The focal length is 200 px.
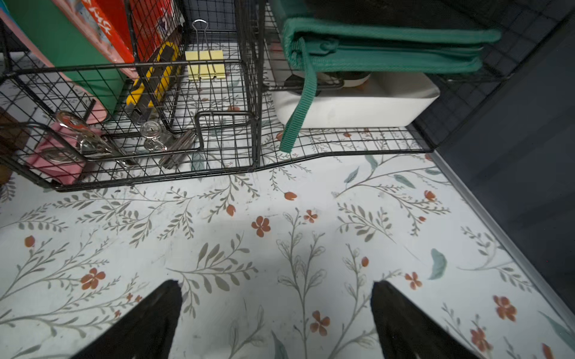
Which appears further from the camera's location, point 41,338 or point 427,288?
point 427,288

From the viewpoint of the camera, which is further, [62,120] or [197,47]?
[197,47]

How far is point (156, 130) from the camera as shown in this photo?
203 mm

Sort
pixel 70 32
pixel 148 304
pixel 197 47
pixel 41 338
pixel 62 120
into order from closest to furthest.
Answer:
1. pixel 148 304
2. pixel 41 338
3. pixel 62 120
4. pixel 70 32
5. pixel 197 47

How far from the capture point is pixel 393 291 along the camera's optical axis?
81mm

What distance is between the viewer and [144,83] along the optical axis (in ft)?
0.579

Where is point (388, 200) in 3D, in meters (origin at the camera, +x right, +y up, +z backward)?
(0.112, -0.023, -0.205)

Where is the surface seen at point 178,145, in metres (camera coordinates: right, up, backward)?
(-0.103, 0.030, -0.210)

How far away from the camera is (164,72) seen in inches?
10.13

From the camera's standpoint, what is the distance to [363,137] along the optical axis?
0.249m

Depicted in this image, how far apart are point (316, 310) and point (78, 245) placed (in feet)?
0.626

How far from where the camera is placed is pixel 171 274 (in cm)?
15.4

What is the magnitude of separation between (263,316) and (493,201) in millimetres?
269

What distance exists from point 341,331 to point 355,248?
0.060m

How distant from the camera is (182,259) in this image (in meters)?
0.160

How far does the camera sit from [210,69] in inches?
11.24

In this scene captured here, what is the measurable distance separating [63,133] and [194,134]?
0.109 m
